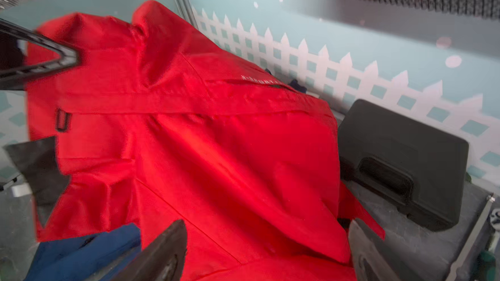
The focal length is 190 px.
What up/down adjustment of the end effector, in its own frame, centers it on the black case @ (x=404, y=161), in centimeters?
down 13.7 centimeters
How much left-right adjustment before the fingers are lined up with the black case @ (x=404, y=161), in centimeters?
right 26.4 centimeters
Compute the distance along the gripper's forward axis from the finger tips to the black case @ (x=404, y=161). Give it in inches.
9.6 inches
